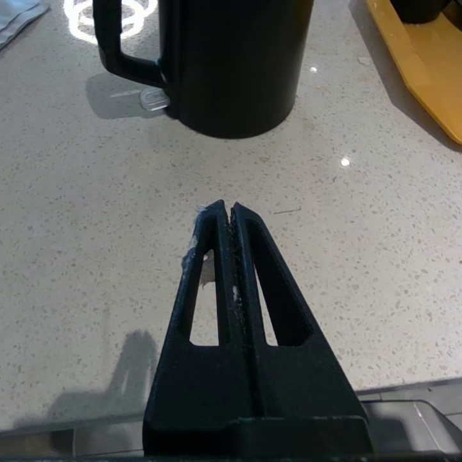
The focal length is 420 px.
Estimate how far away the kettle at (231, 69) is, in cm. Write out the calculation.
Physical size ≈ 17.1 cm
Opposite edges: (106, 69), (300, 69)
Size in the image = 300 - 106 = 194 px
Depth = focal length × physical size / size in the image = 420 × 17.1 / 194 = 37.0 cm
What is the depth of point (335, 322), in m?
0.312
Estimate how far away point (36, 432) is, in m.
0.279
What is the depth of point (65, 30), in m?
0.487
